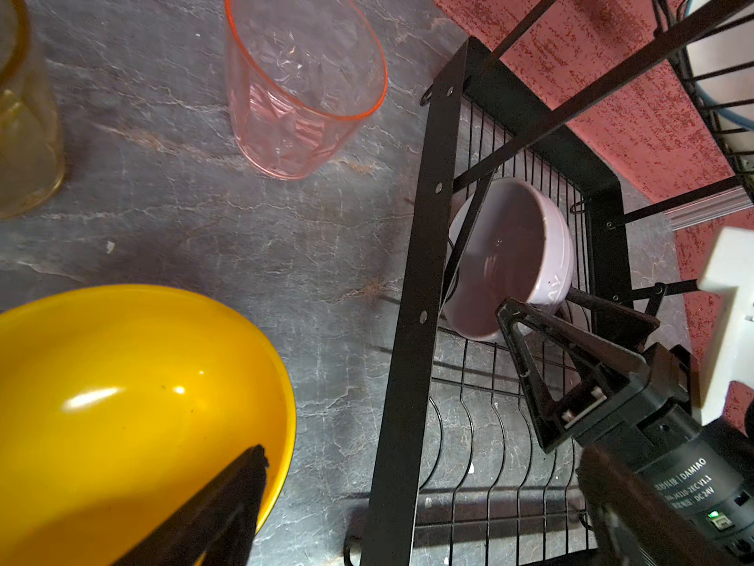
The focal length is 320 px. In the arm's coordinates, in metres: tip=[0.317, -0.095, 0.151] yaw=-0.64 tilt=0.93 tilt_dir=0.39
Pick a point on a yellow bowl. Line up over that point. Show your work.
Yellow bowl: at (120, 416)
Where the gripper would land: (293, 422)
Gap right in the image ≈ -0.083 m
Gap up in the image ≈ 0.008 m
Image right, in the arm's axes = (cos(yaw), sin(yaw)) = (cos(-0.64), sin(-0.64)) = (0.802, -0.597)
Image up, in the arm's axes = (-sin(yaw), cos(yaw)) = (0.597, 0.802)
Move = gap right × image right + gap up × image up = -0.083 × (0.802, -0.597) + 0.008 × (0.597, 0.802) = (-0.062, 0.056) m
New position = tip + move = (0.317, -0.095) + (-0.062, 0.056) = (0.255, -0.039) m
Length of the move = √((-0.062)² + 0.056²) = 0.084 m
Lined up already (within 0.02 m)? 0.084 ≥ 0.02, so no
